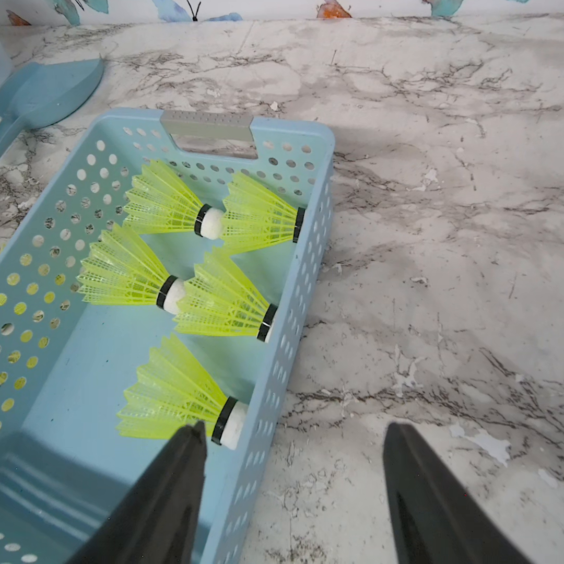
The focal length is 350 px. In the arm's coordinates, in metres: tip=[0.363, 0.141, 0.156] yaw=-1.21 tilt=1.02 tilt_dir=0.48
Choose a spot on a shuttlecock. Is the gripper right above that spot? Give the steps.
Shuttlecock: at (175, 395)
Going straight down, the gripper lands at: (330, 464)
Gap right in the image ≈ -0.088 m
Gap up in the image ≈ 0.033 m
Image right, in the arm's axes = (cos(yaw), sin(yaw)) = (cos(-1.21), sin(-1.21)) = (0.353, -0.936)
Image up, in the arm's axes = (-sin(yaw), cos(yaw)) = (0.936, 0.353)
Move = gap right * image right + gap up * image up = -0.088 * (0.353, -0.936) + 0.033 * (0.936, 0.353) = (0.000, 0.094) m
Goal = tip + move = (0.363, 0.141) + (0.000, 0.094) = (0.363, 0.235) m
Length of the move = sqrt(0.000^2 + 0.094^2) = 0.094 m
Lined up (within 0.02 m)? 0.094 >= 0.02, so no
